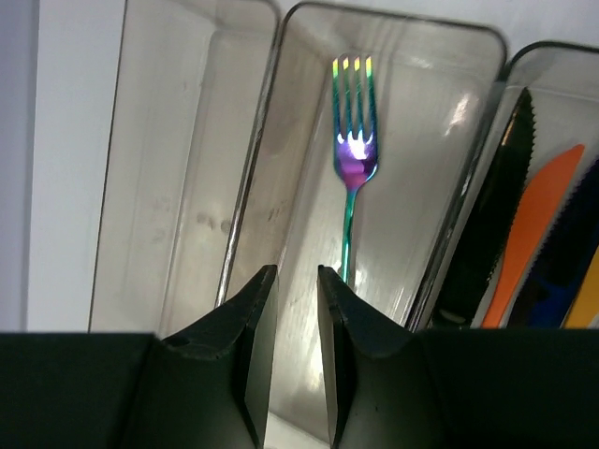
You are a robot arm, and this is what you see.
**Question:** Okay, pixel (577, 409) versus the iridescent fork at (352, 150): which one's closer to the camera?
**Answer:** Pixel (577, 409), I think.

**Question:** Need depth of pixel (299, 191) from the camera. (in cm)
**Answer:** Looks like 20.6 centimetres.

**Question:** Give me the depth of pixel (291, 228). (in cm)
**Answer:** I'd estimate 21.2 centimetres.

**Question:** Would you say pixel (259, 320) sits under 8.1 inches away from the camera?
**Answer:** Yes

